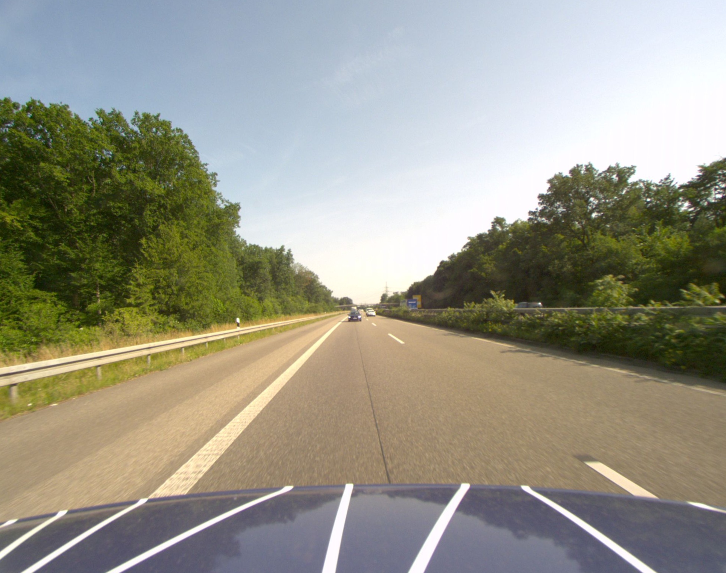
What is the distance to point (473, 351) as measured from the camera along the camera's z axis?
1257 cm

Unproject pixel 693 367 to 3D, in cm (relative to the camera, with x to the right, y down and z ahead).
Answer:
(670, 167, 714)

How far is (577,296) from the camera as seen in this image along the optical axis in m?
52.7

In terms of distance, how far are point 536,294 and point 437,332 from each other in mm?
56561

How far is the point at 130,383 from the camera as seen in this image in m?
7.98

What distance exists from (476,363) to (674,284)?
38283mm

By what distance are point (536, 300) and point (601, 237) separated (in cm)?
2127

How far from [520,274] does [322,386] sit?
6813cm

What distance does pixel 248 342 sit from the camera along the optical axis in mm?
17638

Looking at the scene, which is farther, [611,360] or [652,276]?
[652,276]

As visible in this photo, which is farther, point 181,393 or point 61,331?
point 61,331

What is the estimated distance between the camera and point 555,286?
60808 millimetres

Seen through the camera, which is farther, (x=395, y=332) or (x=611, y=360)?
(x=395, y=332)

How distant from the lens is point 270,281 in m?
72.6

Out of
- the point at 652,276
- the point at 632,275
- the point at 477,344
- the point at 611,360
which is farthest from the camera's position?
the point at 632,275

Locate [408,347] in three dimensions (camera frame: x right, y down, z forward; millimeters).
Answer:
(1865, 2597, 14284)

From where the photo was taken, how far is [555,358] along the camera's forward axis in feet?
34.3

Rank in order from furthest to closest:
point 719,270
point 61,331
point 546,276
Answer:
point 546,276
point 719,270
point 61,331

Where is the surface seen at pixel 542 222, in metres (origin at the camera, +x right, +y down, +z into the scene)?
(29.13, -10.19, 58.35)

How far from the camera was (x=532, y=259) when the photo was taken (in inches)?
2287

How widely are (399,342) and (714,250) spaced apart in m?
34.1

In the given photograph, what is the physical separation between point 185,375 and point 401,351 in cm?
746

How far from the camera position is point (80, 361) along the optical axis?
734cm
